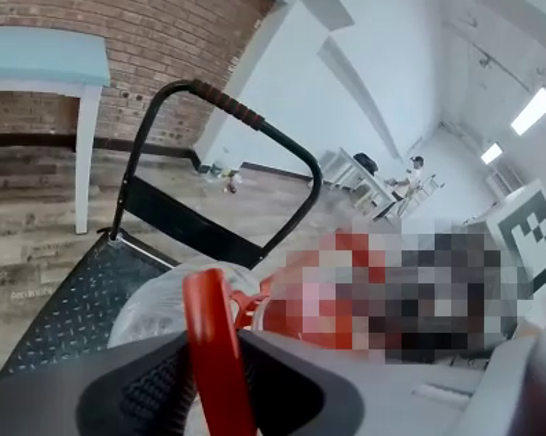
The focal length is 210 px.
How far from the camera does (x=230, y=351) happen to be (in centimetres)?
7.7

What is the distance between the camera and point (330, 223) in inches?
109.11

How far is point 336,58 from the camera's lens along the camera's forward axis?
1.73 metres

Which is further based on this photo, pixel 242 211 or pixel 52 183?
pixel 242 211

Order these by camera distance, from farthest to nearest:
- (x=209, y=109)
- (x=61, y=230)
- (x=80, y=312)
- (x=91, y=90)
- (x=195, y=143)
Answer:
1. (x=195, y=143)
2. (x=209, y=109)
3. (x=61, y=230)
4. (x=80, y=312)
5. (x=91, y=90)

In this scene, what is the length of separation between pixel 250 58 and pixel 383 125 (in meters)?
2.94

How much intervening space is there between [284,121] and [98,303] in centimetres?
209.7

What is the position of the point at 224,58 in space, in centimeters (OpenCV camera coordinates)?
(-26.5, -109.9, 120.8)

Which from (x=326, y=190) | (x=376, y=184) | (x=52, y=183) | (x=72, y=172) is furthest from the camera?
(x=326, y=190)

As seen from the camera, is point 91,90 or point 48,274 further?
point 48,274

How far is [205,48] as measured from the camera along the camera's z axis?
1.08m

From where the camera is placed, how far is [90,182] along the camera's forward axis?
88.8 cm

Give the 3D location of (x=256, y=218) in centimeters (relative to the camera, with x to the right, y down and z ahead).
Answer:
(-13.5, -0.1, 174.1)

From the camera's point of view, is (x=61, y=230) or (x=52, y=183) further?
(x=52, y=183)

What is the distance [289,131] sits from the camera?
7.200ft

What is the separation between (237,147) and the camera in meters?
1.68

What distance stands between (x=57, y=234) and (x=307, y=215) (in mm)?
2281

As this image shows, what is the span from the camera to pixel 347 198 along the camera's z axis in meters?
4.35

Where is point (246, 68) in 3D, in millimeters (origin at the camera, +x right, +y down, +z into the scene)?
(-126, -1029, 1260)

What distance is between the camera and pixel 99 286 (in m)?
0.51

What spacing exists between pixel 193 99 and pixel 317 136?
1674 mm

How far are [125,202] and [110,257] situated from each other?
9.92 inches

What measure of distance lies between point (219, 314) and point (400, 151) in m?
5.91
